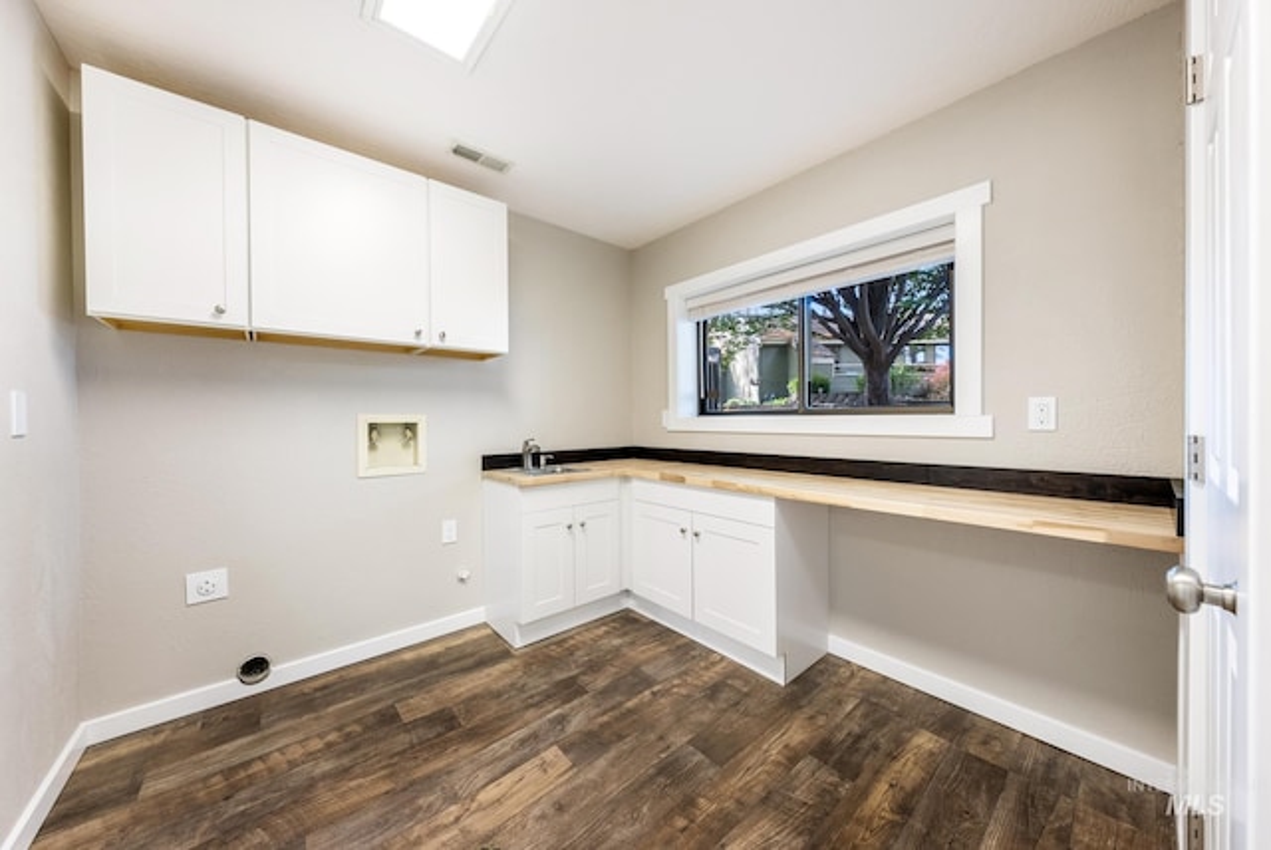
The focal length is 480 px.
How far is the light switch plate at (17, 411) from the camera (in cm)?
129.6
